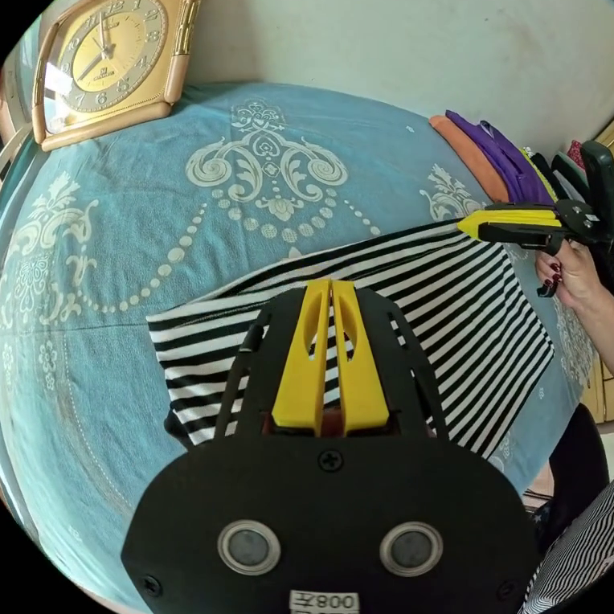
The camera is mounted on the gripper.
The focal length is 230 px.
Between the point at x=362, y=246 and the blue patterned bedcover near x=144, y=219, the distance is 13.9 inches.
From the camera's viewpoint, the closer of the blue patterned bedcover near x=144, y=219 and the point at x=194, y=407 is the point at x=194, y=407.
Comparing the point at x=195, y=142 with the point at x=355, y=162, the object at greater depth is the point at x=355, y=162.
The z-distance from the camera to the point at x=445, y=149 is 22.3 inches.
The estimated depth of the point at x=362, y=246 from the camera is 13.2 inches.
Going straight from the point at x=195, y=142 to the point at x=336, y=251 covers 14.7 inches.
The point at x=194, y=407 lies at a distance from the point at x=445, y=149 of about 37.5 inches.
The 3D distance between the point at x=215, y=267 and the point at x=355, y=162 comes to 14.6 inches.
